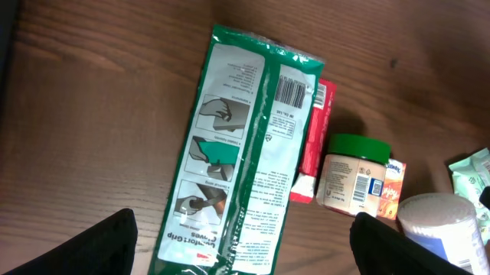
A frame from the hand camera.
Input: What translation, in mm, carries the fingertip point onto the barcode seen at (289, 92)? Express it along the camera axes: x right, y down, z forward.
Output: (51, -87, 194)
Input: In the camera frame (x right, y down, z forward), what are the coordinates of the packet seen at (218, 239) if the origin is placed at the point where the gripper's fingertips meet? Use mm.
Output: (-29, 74, 169)
